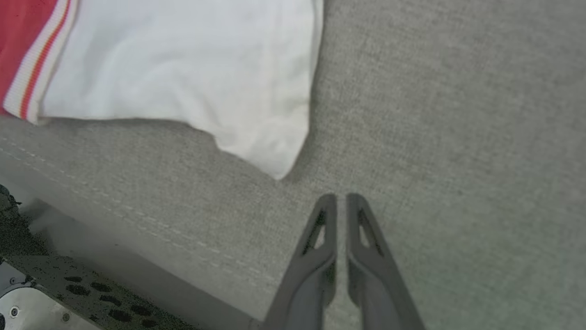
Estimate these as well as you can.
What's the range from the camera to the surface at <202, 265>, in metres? Roughly 0.182 m from the viewpoint.
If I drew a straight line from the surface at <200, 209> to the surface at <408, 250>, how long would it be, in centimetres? I'd say 10.3 cm.
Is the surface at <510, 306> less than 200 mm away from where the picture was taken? Yes
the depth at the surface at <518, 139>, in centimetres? 12.6 cm.
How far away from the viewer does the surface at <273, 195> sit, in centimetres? About 16.1 cm.
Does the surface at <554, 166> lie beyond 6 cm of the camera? Yes
